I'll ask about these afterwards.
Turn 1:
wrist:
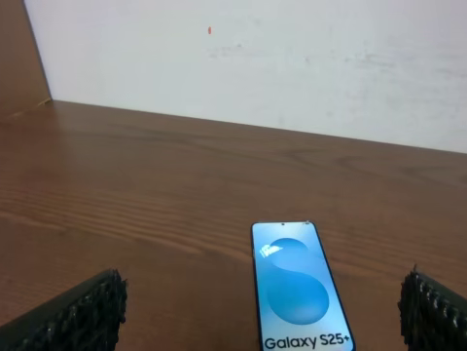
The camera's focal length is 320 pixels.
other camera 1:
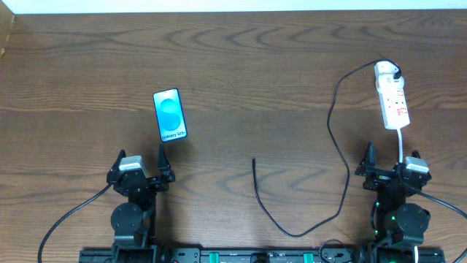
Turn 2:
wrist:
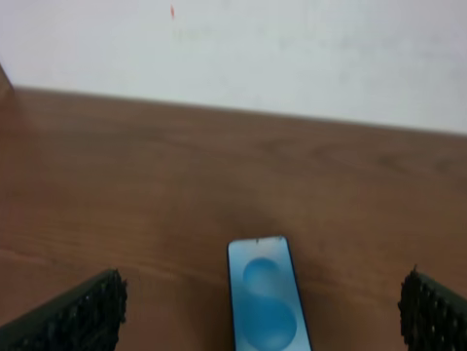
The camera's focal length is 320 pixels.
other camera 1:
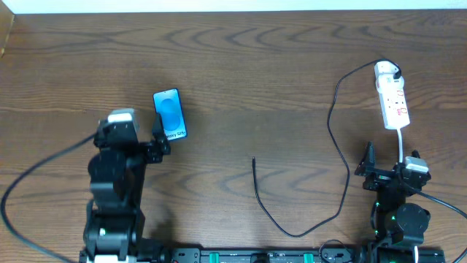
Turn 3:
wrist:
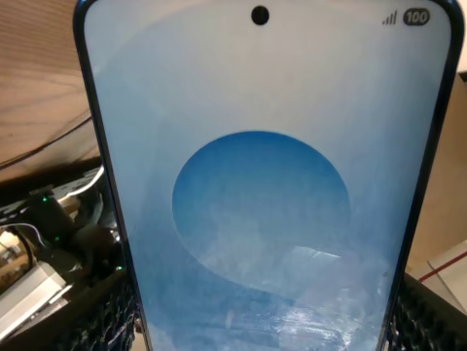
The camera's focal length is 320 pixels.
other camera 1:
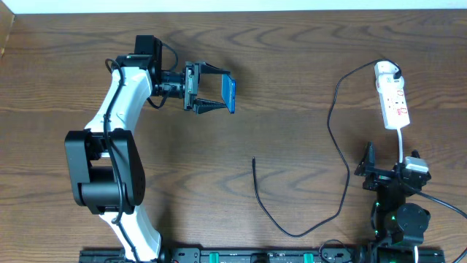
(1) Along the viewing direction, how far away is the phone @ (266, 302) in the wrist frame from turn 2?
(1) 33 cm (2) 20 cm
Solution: 1
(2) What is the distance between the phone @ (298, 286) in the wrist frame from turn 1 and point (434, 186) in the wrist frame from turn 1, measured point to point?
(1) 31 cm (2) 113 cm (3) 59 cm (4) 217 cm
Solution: 1
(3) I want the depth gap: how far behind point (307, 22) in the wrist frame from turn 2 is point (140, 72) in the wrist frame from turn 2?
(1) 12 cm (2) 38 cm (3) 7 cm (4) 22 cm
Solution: 1
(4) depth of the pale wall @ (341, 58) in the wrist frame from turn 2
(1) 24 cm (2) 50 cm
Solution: 2
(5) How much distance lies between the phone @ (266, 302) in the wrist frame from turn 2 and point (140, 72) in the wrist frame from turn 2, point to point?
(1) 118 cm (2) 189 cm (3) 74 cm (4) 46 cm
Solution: 4
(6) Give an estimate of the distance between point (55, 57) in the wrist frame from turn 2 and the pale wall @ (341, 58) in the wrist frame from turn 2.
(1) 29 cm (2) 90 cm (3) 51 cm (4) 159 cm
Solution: 3
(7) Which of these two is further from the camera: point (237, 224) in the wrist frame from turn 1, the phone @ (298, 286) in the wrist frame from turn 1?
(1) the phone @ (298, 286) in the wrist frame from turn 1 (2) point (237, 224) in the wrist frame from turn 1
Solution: 2
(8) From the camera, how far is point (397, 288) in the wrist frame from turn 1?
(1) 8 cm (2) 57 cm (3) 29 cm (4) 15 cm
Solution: 3
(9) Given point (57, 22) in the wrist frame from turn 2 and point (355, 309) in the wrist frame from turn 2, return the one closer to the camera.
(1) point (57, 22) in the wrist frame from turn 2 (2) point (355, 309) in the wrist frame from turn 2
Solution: 2
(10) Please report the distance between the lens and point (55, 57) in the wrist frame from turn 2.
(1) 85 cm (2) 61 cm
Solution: 2
